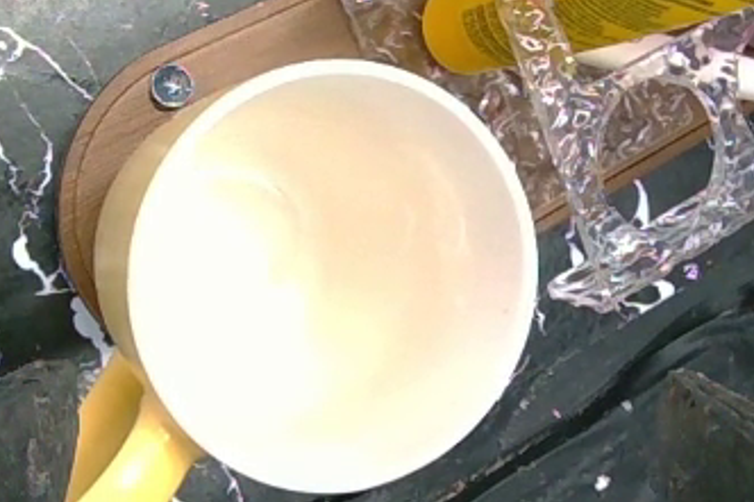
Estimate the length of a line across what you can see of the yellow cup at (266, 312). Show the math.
Physical size: about 7.4 cm
Endpoints: (203, 102), (321, 491)
Apparent size = sqrt((321 - 203)^2 + (491 - 102)^2) = 407 px
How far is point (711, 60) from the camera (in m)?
0.237
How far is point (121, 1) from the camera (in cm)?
28.6
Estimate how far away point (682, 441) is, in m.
0.138
